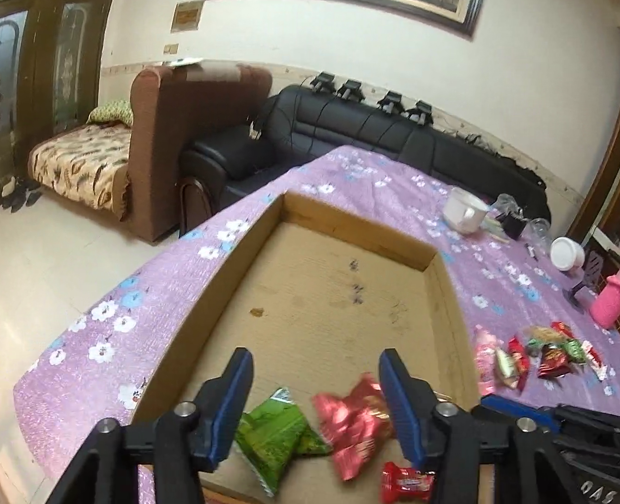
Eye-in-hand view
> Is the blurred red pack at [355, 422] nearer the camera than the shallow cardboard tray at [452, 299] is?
Yes.
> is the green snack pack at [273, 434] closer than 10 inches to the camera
Yes.
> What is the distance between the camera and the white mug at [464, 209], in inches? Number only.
17.7
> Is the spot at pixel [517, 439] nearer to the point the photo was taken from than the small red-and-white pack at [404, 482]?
Yes.
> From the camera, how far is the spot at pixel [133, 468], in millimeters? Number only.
55
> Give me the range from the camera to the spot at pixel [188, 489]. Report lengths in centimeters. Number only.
4.3
